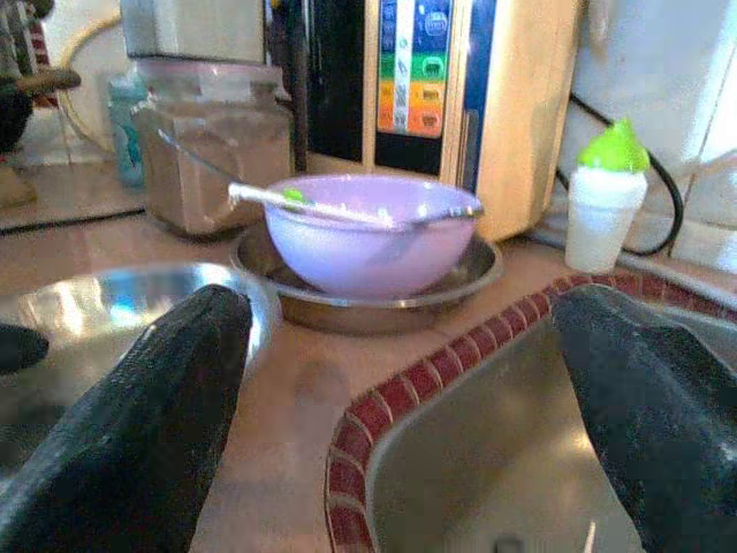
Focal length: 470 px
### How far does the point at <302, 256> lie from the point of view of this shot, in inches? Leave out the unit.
10.7

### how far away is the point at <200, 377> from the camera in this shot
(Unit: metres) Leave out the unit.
0.072

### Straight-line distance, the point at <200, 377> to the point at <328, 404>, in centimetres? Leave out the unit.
15.0

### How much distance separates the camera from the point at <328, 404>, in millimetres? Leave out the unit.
214

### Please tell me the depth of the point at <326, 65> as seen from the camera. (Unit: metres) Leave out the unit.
0.431

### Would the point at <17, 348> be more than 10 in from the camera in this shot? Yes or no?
no

